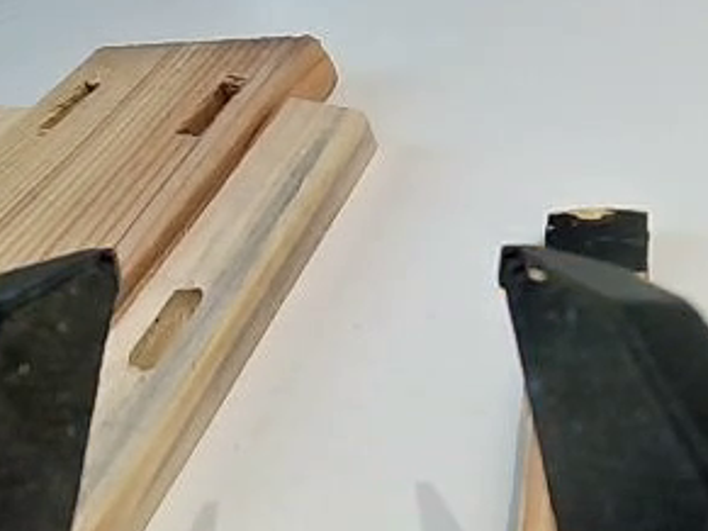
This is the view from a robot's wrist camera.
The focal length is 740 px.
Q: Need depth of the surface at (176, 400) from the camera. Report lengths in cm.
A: 18.1
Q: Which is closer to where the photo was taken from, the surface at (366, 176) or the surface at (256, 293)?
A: surface at (256, 293)
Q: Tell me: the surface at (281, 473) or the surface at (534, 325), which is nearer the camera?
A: surface at (534, 325)
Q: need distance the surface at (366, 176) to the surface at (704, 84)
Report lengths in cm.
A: 11.2
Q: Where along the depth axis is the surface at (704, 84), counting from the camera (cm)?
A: 23.3
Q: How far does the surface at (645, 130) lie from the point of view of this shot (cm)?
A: 22.7
